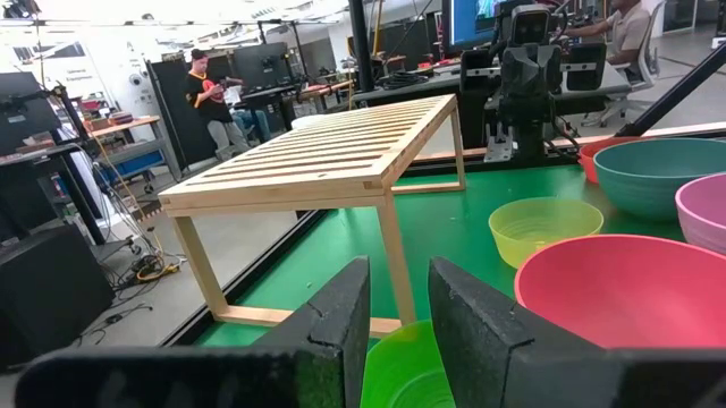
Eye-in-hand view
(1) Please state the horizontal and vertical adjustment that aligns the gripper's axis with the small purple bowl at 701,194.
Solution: right: 32.2 centimetres, then down: 5.6 centimetres
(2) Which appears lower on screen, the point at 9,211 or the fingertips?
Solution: the fingertips
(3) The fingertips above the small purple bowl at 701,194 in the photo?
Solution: no
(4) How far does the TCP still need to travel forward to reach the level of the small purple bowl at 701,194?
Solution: 24.8 centimetres
